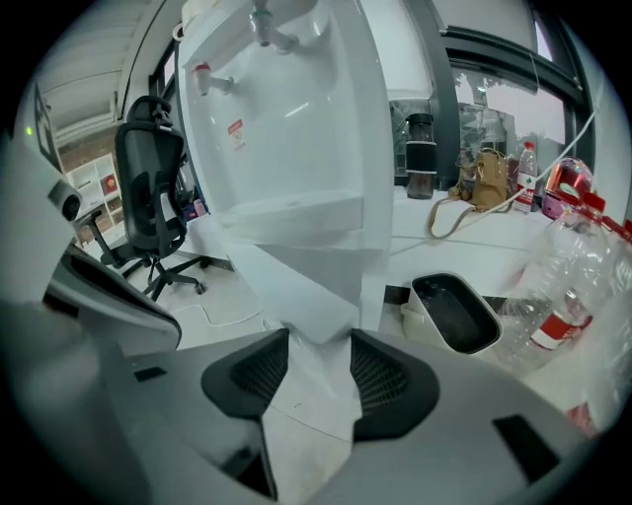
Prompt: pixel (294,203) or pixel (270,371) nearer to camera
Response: pixel (270,371)

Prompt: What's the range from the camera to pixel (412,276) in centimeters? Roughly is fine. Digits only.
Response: 47

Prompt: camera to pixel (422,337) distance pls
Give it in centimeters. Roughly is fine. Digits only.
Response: 30

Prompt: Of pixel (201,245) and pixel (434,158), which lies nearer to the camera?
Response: pixel (434,158)

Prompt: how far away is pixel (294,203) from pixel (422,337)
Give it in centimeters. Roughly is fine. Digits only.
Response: 41

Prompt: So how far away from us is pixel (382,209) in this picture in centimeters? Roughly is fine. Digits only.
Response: 13

